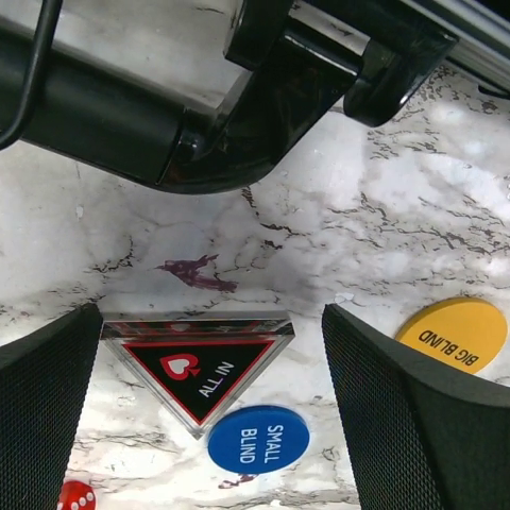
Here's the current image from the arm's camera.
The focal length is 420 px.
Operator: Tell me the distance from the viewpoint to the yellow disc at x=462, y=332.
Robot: The depth is 16.7 centimeters.
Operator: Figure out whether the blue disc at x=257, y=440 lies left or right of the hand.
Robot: Pretty sure it's right.
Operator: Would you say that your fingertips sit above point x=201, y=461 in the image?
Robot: Yes.
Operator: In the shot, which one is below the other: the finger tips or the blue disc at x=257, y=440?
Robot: In the shot, the blue disc at x=257, y=440 is below the finger tips.
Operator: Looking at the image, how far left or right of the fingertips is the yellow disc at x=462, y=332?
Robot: Approximately 10.1 centimeters right.
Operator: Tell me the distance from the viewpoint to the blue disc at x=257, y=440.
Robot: Around 19.6 centimeters.
